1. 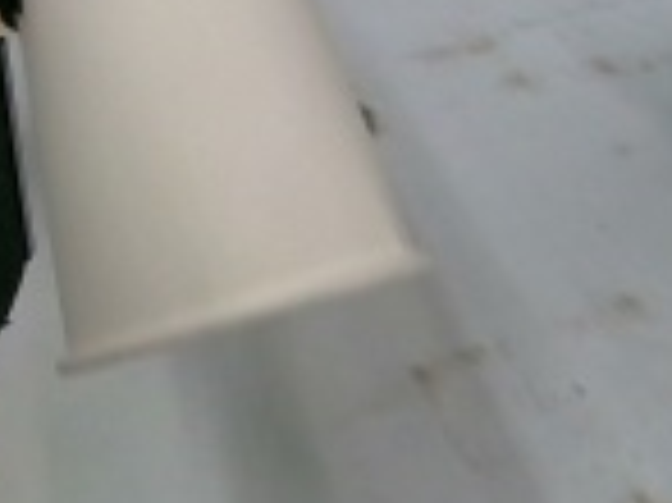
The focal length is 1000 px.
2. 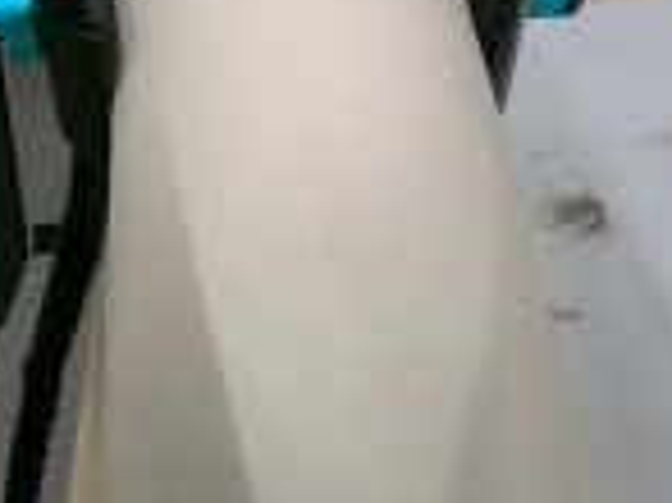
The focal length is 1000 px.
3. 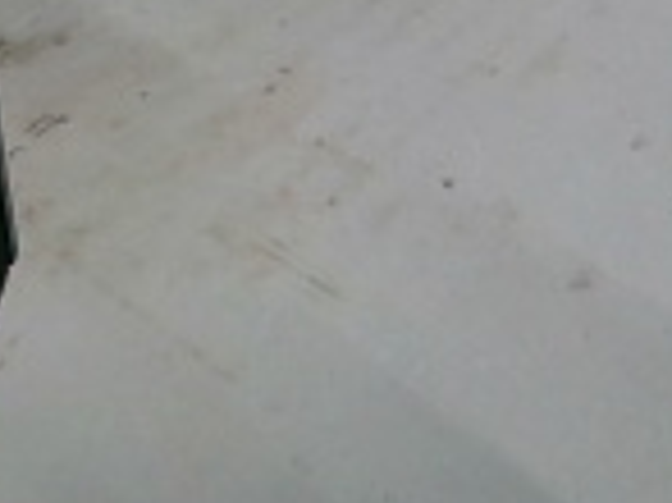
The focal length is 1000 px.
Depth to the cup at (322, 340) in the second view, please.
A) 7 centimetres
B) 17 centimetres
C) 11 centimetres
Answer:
C)
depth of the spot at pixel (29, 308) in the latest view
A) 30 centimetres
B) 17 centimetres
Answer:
B)
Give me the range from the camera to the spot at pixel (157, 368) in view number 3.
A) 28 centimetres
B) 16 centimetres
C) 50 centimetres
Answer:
B)
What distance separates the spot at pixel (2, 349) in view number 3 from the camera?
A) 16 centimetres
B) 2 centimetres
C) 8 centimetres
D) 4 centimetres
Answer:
A)
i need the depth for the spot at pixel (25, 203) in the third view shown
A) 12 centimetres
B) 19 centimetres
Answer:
B)
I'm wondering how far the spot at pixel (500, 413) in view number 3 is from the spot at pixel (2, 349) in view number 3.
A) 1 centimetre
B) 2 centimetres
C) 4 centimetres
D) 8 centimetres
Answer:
D)
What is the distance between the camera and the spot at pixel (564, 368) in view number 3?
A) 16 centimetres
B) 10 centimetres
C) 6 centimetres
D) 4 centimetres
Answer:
A)
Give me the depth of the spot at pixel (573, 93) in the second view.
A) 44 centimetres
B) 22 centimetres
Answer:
A)
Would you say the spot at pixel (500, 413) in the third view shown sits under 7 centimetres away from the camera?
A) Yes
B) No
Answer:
B)
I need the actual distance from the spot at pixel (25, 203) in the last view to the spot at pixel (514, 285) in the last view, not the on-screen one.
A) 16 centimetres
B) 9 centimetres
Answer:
B)
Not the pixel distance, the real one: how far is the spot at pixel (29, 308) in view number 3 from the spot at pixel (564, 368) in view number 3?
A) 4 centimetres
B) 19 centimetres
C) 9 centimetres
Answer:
C)
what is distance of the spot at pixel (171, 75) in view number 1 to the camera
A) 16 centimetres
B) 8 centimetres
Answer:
A)
